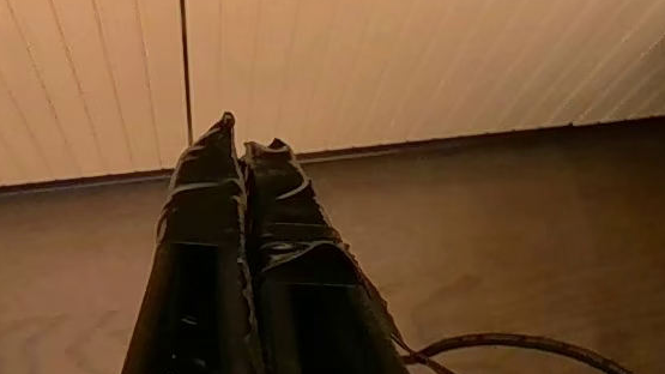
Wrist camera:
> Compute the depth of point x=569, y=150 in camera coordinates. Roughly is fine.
Approximately 0.78 m
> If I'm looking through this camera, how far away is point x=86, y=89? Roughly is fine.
Approximately 0.45 m
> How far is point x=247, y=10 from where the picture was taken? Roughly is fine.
Approximately 0.42 m
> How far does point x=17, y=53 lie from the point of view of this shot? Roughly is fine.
Approximately 0.40 m
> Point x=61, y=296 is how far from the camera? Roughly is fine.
Approximately 0.66 m
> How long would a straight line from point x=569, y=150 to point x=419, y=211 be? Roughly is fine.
Approximately 0.16 m
